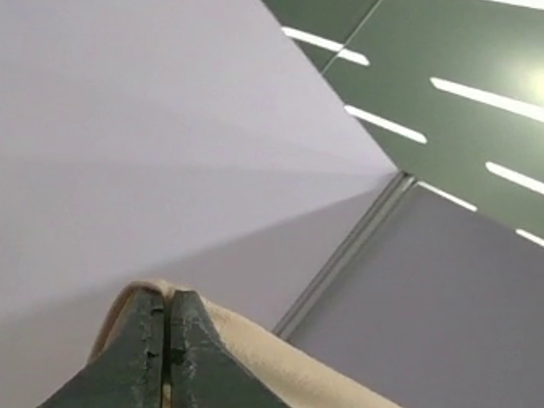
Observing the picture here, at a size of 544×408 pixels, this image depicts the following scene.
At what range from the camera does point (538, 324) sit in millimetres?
1256

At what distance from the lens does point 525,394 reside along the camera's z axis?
1.207m

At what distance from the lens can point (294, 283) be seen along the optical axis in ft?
4.274

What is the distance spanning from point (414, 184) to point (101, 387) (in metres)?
1.375

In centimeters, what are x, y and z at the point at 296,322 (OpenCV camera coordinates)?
(4.1, 22.6, 134.5)

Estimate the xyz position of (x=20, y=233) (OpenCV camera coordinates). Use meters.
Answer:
(-0.351, 0.041, 0.935)

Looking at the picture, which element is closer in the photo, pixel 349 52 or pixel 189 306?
pixel 189 306

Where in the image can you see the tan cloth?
[296,369]

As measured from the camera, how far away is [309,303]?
134.0 centimetres

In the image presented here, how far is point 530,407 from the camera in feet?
3.928

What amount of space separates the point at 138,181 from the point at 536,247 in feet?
2.413

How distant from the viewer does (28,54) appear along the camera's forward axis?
854 millimetres

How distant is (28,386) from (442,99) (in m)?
2.406

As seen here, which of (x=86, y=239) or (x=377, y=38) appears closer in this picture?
(x=86, y=239)

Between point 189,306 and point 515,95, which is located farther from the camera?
point 515,95

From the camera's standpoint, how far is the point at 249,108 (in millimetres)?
1089

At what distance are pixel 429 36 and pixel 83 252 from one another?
87.92 inches

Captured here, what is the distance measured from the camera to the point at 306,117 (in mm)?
1166
